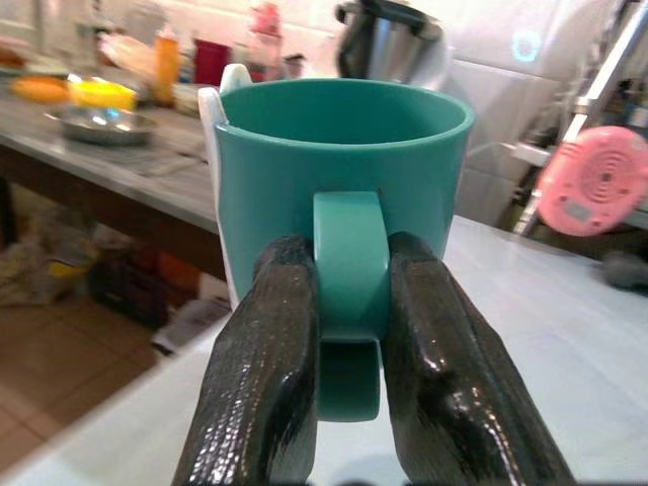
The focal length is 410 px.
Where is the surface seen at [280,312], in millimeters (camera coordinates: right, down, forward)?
(-7, 12, 64)

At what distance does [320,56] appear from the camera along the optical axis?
2.948ft

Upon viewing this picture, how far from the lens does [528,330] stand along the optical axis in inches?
14.60

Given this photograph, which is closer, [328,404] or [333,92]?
[328,404]

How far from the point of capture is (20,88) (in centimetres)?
77.3

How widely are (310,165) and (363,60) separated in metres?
0.77

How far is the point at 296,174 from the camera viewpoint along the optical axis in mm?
92

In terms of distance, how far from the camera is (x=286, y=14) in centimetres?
106.6

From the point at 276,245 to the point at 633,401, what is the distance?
0.35 meters

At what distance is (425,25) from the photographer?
772mm

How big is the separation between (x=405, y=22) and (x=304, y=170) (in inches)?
31.19

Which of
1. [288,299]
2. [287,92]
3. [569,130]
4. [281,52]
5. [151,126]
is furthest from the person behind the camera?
[281,52]

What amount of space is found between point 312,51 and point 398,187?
1.08 metres

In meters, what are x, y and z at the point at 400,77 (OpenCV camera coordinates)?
(0.150, -0.317, 0.821)

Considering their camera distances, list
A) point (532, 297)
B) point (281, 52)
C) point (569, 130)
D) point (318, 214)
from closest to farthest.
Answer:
point (318, 214), point (532, 297), point (569, 130), point (281, 52)

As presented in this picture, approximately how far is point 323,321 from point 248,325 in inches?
0.69

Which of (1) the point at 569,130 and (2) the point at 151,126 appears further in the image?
(2) the point at 151,126

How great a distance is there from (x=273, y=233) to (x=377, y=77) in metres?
0.78

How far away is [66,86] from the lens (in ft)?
2.77

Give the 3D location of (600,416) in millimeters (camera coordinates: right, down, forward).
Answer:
(189, 124, 282)

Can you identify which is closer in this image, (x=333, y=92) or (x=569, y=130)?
(x=333, y=92)

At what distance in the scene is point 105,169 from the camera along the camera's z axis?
1.740ft

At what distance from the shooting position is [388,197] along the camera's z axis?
9.6cm
